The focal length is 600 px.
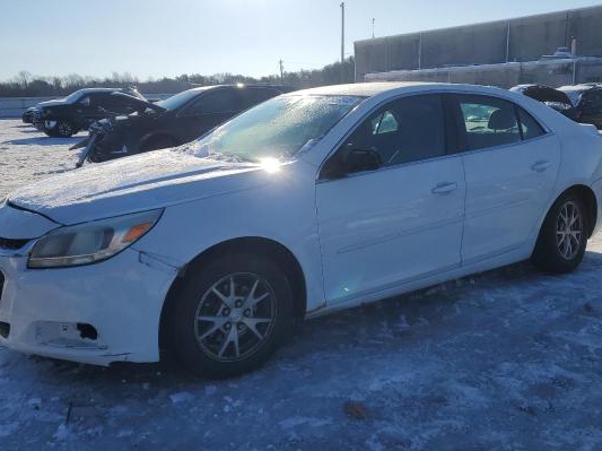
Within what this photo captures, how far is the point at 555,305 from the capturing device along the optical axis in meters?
4.40

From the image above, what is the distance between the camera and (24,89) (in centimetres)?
5384

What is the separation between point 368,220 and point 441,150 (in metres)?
0.86

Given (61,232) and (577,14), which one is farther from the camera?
(577,14)

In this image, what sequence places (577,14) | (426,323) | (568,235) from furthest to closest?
(577,14)
(568,235)
(426,323)

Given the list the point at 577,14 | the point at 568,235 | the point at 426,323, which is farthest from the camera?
the point at 577,14

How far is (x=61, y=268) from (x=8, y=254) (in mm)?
346

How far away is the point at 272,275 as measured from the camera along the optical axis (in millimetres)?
3394

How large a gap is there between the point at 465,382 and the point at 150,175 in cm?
219

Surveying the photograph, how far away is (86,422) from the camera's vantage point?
9.84 feet

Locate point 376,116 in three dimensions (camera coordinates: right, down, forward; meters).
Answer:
(0.50, -0.71, 3.95)

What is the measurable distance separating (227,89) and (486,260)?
6594 millimetres

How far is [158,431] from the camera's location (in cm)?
292

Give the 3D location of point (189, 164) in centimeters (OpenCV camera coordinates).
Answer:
(-71, -39, 386)

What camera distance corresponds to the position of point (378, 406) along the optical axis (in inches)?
121

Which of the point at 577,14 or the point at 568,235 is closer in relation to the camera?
the point at 568,235

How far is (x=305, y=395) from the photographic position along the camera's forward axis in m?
3.22

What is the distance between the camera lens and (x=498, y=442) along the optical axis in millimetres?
2771

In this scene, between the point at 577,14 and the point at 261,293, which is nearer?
the point at 261,293

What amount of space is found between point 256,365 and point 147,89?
59.0m

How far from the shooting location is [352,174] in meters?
3.67

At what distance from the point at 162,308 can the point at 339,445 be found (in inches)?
44.5

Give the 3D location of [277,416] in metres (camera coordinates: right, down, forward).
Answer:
(-0.12, 0.96, 3.02)
